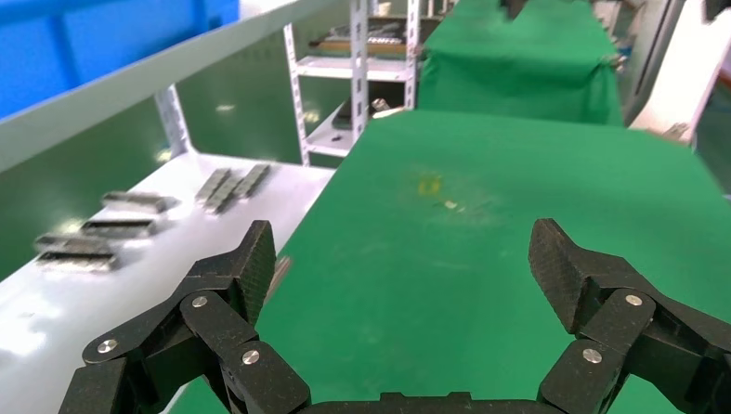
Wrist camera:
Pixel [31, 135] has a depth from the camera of 21 centimetres.
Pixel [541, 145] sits 71 centimetres from the camera.
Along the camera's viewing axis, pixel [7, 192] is 221 centimetres out.
